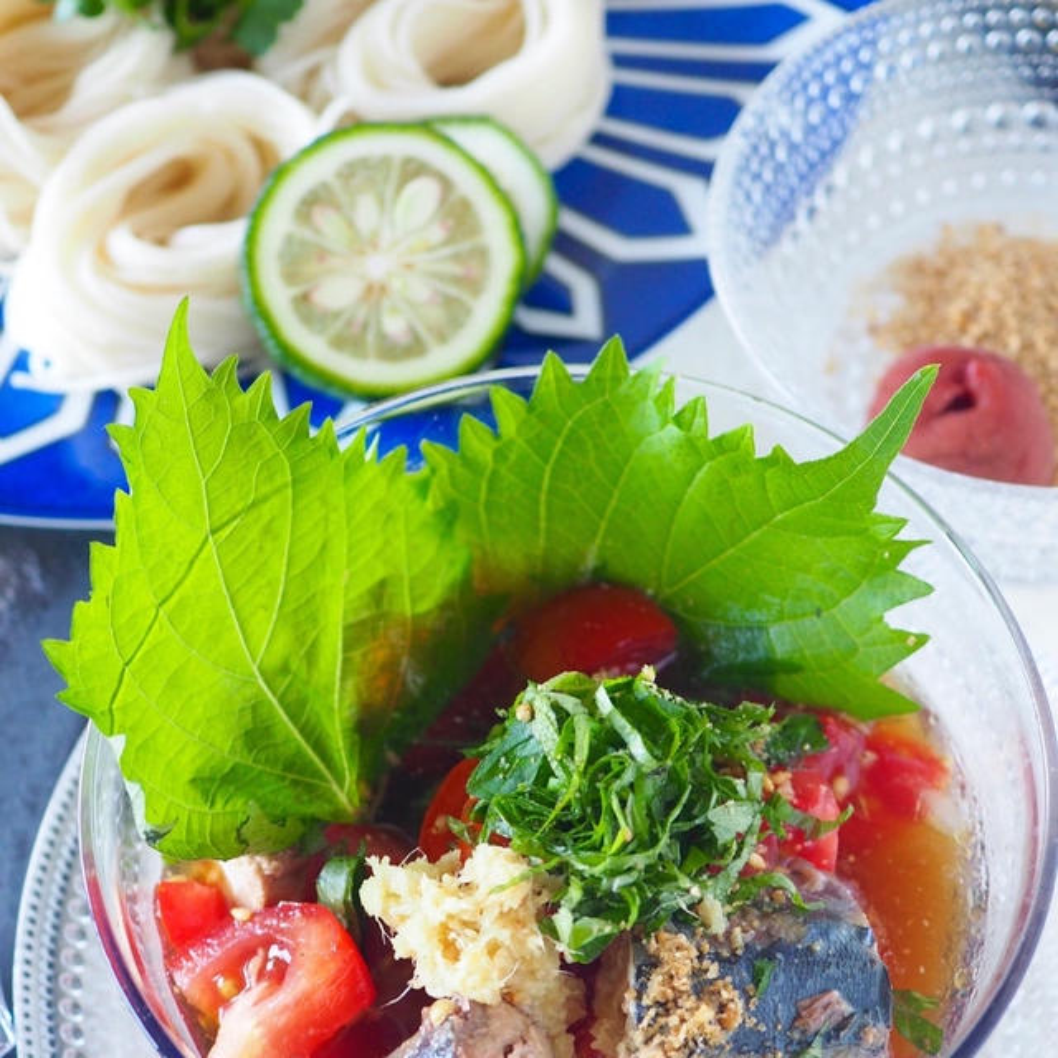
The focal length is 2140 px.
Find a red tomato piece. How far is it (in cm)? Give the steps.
Position in the image: (594, 633)
Endpoints: (514, 640), (675, 625)
Size in the image = sqrt((675 - 514)**2 + (640 - 625)**2) = 162 px
Actual size ~ 2.2 cm
Distance from the camera = focal length * actual size / size in the image = 2140 * 2.2 / 162 = 29.1 cm
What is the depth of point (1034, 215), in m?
0.413
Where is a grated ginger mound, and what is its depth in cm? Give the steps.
Position in the image: (476, 933)
Endpoints: (369, 857), (582, 1014)
Size in the image = sqrt((582 - 369)**2 + (1014 - 857)**2) = 265 px
Actual size ~ 3.1 cm
Distance from the camera = focal length * actual size / size in the image = 2140 * 3.1 / 265 = 25.0 cm
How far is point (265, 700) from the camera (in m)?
0.284
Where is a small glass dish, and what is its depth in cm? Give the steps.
Position in the image: (939, 675)
Endpoints: (86, 787), (1045, 701)
Size in the image = sqrt((1045 - 86)**2 + (787 - 701)**2) = 963 px
Actual size ~ 12.8 cm
Distance from the camera = focal length * actual size / size in the image = 2140 * 12.8 / 963 = 28.4 cm
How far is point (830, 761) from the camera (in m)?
0.289
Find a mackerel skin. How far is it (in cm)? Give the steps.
Position in the image: (776, 1014)
Endpoints: (624, 1004), (881, 964)
Size in the image = sqrt((881 - 624)**2 + (1004 - 964)**2) = 260 px
Actual size ~ 3.1 cm
Distance from the camera = focal length * actual size / size in the image = 2140 * 3.1 / 260 = 25.5 cm
